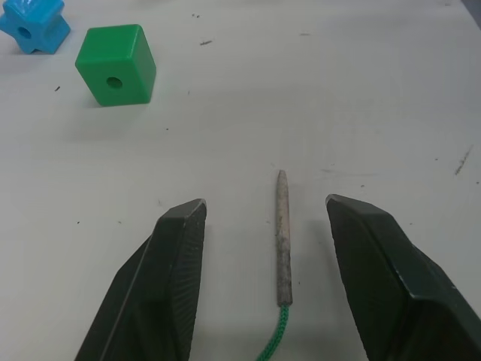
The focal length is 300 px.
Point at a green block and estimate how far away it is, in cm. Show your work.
Location: (116, 65)
Endpoints: (112, 27), (119, 104)
Span in pixels = √((119 − 112)² + (104 − 27)²) = 77 px
True span ≈ 3.9 cm
Distance = focal length × true span / span in pixels = 300 × 3.9 / 77 = 15.2 cm
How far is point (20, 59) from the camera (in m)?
0.20
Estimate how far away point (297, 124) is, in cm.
14.4
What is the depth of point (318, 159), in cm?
13.1
